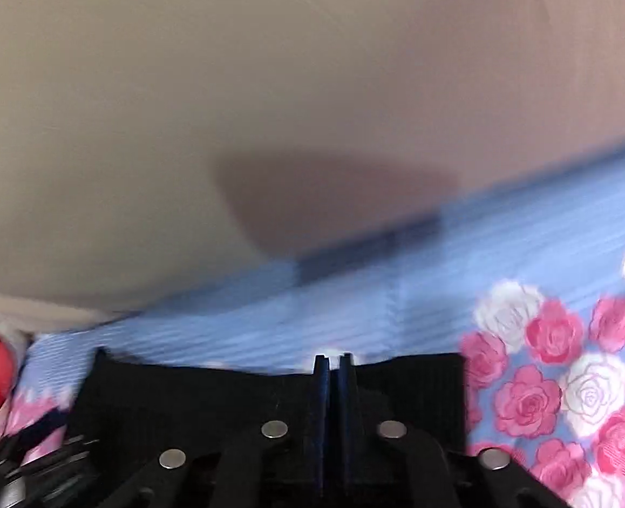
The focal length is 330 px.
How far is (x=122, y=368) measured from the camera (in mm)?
222

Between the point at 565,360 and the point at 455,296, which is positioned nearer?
the point at 565,360

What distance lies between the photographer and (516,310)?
0.15 metres

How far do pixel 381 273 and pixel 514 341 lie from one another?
0.09m

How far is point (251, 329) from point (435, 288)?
12.8 centimetres

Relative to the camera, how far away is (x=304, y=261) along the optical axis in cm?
22.9

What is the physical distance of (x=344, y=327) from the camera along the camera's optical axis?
19.4cm

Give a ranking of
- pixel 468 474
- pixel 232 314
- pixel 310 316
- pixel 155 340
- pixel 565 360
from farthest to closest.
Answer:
pixel 155 340
pixel 232 314
pixel 310 316
pixel 565 360
pixel 468 474

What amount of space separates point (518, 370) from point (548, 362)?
0.02 m

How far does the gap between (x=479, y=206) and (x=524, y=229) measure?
1.27 inches

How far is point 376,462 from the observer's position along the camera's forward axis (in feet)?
0.23

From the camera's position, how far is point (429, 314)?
0.562ft

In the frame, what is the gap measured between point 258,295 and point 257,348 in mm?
40

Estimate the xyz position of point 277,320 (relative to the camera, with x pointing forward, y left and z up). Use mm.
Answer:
(220, 24, -45)

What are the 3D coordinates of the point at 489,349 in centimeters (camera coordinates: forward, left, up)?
(14.5, -8.9, -4.7)

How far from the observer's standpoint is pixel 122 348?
0.30 meters

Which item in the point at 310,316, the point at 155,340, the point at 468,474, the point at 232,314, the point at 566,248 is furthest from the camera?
the point at 155,340

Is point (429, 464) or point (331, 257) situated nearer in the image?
point (429, 464)

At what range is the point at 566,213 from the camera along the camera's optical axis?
0.15 meters

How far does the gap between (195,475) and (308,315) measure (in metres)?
0.15

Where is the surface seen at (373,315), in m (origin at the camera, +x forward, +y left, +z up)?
(0.188, -0.035, -0.035)

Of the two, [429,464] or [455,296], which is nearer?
[429,464]

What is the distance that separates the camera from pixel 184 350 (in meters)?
0.26
